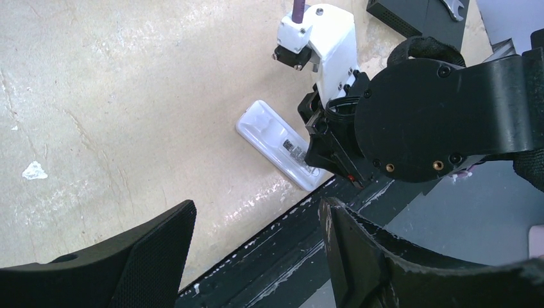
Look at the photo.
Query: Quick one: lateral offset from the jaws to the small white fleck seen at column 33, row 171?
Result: 8 in to the left
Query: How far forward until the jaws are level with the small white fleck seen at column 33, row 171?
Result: 3 in
